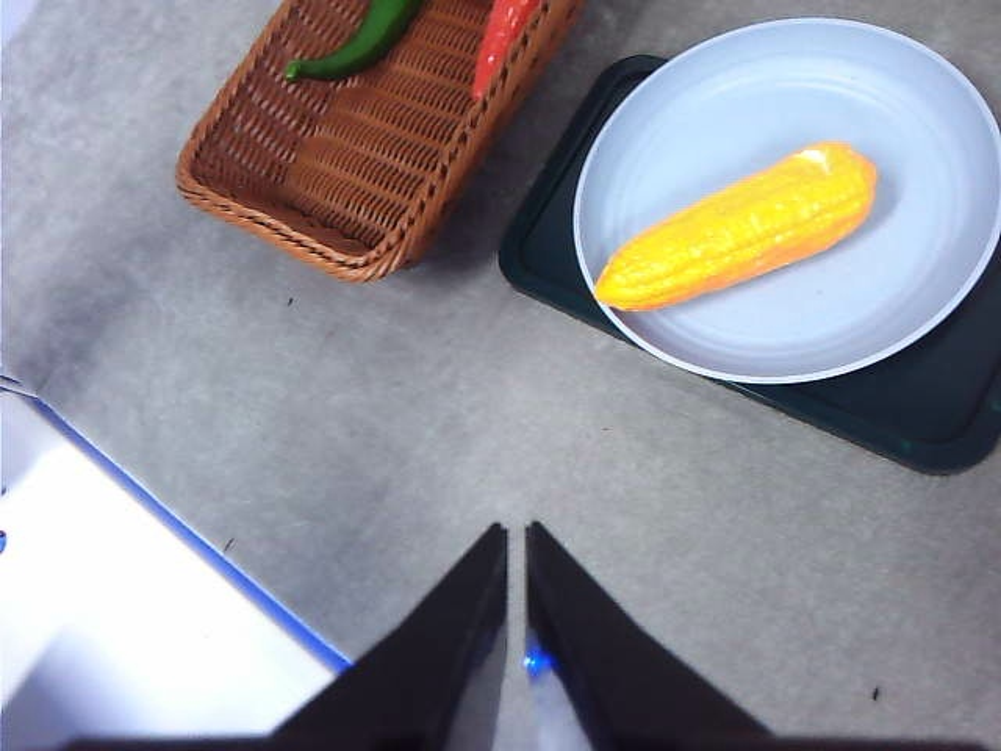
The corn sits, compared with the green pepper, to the right in the photo.
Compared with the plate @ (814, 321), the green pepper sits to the left in the photo.
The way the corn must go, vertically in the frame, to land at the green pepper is up.
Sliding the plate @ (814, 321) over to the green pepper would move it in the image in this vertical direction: up.
